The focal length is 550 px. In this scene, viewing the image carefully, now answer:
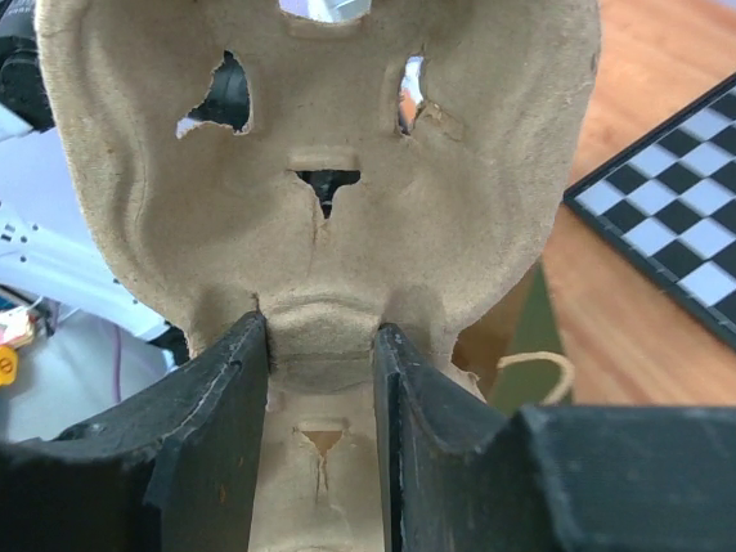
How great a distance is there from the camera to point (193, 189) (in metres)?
0.137

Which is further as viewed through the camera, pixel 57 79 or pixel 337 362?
pixel 337 362

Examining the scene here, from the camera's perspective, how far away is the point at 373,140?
15.1 cm

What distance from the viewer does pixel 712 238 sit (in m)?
0.559

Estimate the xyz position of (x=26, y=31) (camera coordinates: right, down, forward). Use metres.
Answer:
(-0.182, -0.130, 0.279)

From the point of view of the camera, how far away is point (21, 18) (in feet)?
0.936

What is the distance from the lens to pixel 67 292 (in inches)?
20.16

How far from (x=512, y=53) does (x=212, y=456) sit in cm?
9.4

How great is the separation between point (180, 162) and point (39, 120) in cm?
26.4

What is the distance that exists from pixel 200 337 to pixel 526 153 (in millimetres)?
91

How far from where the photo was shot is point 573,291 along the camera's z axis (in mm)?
601

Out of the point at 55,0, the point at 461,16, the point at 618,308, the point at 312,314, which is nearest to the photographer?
the point at 55,0

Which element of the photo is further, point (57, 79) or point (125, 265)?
point (125, 265)

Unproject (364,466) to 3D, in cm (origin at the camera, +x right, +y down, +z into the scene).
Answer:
(-0.1, 5.8, 17.0)

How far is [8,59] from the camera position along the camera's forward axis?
0.290 metres

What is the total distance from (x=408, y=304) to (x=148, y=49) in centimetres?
8.5

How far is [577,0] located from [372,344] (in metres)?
0.090

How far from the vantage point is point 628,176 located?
624 millimetres

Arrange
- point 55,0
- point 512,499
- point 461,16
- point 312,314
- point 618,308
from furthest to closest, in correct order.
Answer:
1. point 618,308
2. point 312,314
3. point 461,16
4. point 55,0
5. point 512,499

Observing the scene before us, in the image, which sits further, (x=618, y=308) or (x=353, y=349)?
(x=618, y=308)

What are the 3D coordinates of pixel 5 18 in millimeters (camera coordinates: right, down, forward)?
(-202, -143, 292)

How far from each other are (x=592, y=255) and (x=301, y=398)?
53.1 centimetres

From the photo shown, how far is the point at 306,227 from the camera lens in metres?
0.150
